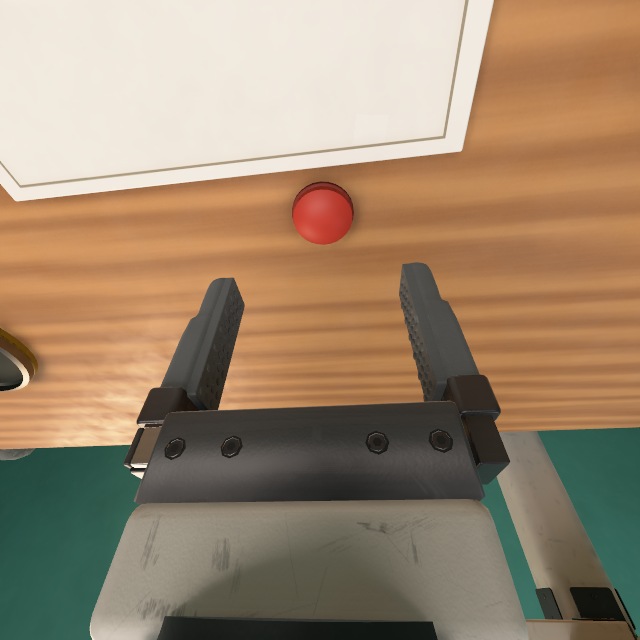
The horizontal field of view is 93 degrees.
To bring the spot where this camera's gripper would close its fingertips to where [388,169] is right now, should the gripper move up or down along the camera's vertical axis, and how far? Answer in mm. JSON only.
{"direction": "up", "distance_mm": 89}

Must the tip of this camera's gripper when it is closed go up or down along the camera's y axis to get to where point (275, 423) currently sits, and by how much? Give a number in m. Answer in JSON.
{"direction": "down", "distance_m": 0.038}

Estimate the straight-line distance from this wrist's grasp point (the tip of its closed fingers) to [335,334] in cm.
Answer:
20.9

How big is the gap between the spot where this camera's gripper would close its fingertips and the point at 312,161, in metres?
0.116

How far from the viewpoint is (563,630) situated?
1.232 feet

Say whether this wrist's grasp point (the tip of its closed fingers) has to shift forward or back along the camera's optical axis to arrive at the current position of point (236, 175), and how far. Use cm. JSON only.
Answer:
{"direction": "forward", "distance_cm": 7.9}

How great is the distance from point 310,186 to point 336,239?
0.043 meters

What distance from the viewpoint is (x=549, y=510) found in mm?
506

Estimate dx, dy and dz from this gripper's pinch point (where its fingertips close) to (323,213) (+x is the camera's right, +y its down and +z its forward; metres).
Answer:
(0.003, -0.060, 0.084)

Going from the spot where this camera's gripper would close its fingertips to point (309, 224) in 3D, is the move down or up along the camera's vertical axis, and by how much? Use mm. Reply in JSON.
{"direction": "up", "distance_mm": 55}

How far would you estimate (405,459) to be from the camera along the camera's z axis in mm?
61

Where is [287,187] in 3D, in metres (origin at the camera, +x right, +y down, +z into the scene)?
(-0.023, -0.095, 0.218)

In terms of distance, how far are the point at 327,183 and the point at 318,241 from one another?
0.042 m

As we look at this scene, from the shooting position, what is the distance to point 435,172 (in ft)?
0.688

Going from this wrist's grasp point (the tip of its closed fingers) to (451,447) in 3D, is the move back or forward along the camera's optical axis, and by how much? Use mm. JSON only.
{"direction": "back", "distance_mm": 68}

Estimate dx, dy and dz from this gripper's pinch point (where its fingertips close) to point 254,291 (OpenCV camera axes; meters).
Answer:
(-0.062, -0.013, 0.161)

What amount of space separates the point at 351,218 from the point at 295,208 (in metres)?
0.042

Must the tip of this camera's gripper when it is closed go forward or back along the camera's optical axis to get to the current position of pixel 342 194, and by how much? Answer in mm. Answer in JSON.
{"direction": "forward", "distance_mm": 86}

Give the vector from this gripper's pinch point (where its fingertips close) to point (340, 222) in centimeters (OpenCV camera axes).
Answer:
(1.6, -5.6, 9.1)

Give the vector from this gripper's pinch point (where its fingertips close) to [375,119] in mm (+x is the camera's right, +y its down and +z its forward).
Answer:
(35, -108, 57)
